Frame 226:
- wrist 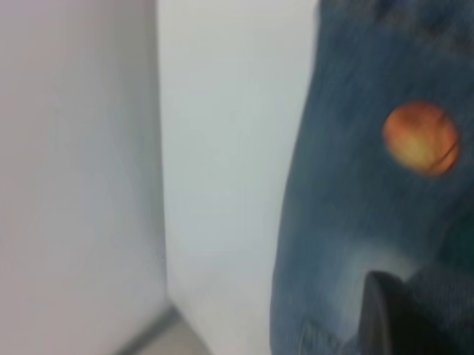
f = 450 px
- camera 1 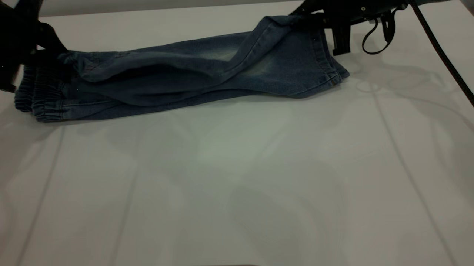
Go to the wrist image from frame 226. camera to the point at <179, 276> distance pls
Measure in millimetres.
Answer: 727mm
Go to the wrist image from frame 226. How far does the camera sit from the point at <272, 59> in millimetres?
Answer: 245mm
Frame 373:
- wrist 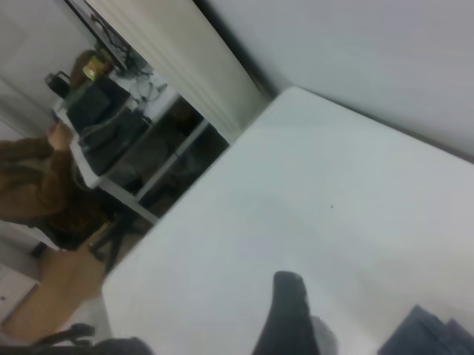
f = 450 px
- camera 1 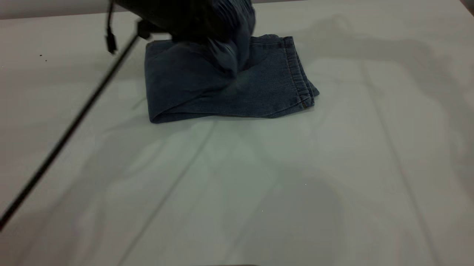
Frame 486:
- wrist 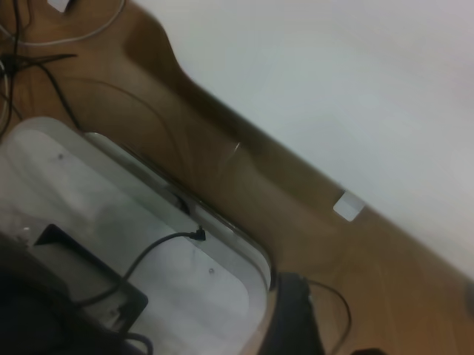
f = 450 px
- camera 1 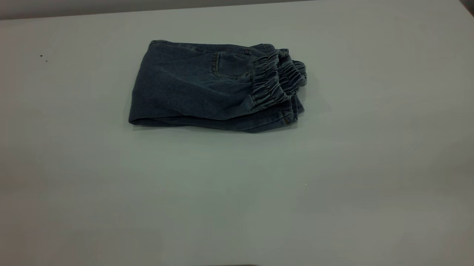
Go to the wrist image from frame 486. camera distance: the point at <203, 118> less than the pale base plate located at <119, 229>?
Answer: no
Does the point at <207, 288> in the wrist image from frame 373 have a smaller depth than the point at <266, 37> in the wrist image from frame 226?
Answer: no
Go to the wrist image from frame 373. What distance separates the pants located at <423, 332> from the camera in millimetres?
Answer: 468mm
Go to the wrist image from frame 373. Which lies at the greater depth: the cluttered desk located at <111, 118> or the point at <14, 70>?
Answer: the point at <14, 70>
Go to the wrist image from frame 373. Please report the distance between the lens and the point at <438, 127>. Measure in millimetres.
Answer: 613mm
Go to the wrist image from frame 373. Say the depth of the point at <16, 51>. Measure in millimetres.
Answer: 2720mm
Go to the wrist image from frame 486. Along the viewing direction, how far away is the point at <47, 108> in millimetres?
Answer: 1233mm
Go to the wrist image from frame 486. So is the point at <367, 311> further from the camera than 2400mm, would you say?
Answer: no
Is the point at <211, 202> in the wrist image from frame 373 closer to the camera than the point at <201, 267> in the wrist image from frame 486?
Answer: no
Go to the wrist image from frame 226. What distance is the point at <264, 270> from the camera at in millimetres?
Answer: 429mm
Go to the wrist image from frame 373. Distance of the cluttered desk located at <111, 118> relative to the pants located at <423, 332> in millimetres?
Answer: 1626mm
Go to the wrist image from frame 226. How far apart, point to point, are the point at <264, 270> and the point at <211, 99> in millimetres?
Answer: 183mm
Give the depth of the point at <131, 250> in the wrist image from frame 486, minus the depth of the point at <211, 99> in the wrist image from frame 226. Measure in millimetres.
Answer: 374mm
